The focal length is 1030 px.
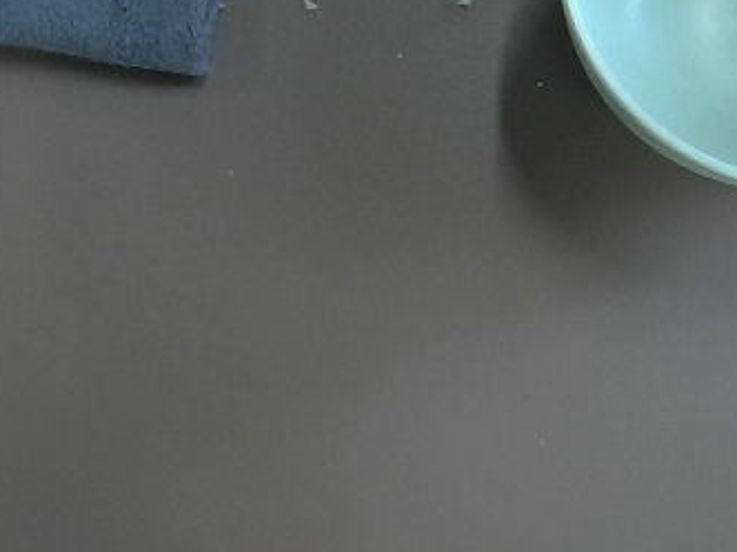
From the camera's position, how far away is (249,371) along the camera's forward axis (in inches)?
13.05

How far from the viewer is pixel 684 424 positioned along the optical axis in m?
0.321

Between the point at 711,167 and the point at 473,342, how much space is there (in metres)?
0.094

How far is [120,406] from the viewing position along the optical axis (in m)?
0.332

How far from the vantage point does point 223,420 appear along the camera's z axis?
330 mm

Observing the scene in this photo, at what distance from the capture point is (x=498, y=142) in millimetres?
335

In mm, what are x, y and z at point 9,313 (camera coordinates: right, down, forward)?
(-117, 13, 338)

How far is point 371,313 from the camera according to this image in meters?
0.331

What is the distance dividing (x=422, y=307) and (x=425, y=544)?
0.076m

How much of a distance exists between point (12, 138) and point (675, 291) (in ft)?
0.726

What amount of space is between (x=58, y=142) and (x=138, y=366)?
0.078 metres

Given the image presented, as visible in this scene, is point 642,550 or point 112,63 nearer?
point 642,550

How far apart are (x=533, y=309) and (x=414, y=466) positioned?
63 mm

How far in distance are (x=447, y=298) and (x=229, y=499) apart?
0.314ft

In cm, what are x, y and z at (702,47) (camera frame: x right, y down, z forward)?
(10.4, -7.1, 32.6)

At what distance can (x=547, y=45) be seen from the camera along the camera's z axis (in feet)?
1.108

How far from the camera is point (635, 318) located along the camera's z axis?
32.6 cm

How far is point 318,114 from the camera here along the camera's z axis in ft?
1.114

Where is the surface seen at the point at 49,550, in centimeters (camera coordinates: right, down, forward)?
(-10.4, 8.9, 32.8)

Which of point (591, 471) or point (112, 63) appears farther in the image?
point (112, 63)
